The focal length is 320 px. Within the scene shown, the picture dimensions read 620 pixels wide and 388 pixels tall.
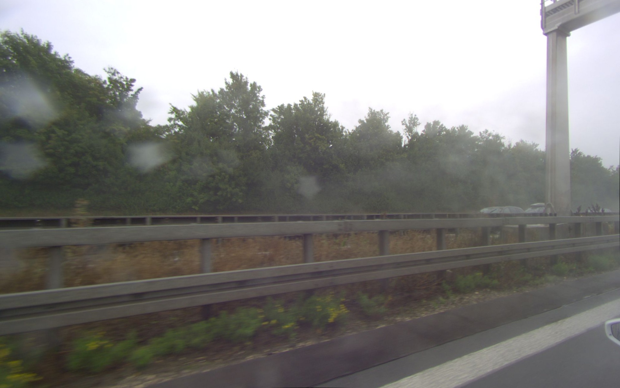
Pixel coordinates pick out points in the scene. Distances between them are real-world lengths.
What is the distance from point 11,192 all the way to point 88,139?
18.6 ft

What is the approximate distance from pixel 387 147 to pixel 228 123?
1897 cm

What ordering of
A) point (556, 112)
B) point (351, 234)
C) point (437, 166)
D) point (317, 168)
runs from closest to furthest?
point (351, 234), point (556, 112), point (317, 168), point (437, 166)

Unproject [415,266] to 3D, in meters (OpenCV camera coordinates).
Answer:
(1.55, 1.02, 4.78)

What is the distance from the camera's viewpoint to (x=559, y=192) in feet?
35.3

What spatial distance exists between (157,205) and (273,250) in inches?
928

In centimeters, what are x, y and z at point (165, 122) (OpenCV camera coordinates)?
(-1362, -659, 2944)

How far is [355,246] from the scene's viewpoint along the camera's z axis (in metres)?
5.94

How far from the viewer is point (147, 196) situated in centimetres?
2530

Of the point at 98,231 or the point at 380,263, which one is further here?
the point at 380,263

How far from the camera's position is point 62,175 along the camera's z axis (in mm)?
22403

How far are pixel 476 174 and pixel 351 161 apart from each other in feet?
75.0

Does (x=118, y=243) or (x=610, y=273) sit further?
(x=610, y=273)

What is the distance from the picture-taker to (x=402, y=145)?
43.6 meters

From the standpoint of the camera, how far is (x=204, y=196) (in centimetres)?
2658

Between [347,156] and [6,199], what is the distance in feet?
96.4

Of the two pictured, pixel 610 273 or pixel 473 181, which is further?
pixel 473 181

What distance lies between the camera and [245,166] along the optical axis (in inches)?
1159

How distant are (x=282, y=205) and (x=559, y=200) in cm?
2332

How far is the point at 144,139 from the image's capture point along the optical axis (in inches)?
1099

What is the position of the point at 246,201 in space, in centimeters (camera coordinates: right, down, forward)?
(-601, 42, 2922)

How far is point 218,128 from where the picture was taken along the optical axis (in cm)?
3077

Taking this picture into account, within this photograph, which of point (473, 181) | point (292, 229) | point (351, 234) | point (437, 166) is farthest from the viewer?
point (473, 181)
